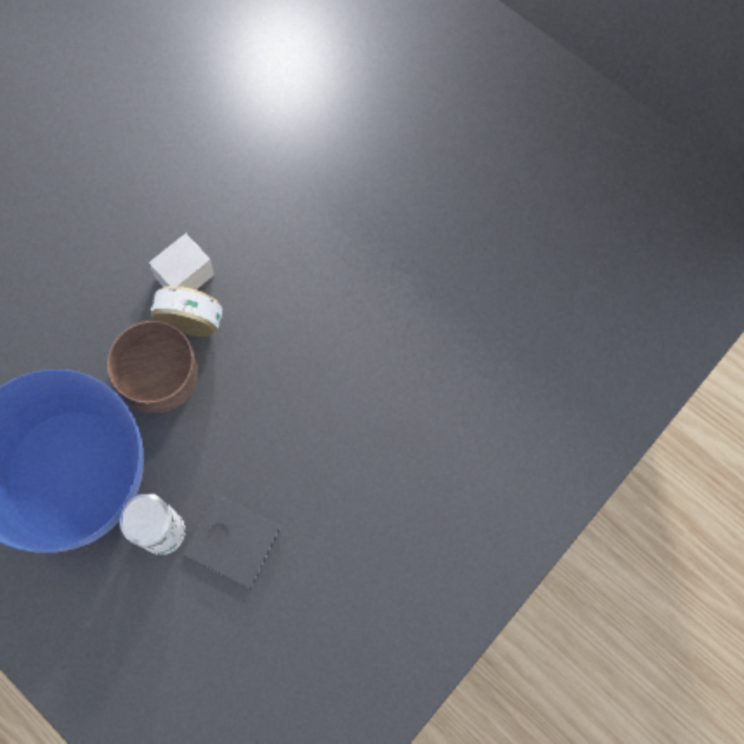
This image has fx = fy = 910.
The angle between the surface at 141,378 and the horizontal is 0°.
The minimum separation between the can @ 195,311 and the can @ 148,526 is 8.6 inches.
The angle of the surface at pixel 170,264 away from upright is 90°.
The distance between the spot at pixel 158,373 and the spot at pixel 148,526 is 9.5 inches.
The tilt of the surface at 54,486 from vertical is 90°.
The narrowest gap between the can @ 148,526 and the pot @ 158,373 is 4.7 inches.
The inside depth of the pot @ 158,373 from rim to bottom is 2.0 inches.
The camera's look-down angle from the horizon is 74°.
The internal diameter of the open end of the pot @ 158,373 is 3.9 inches.
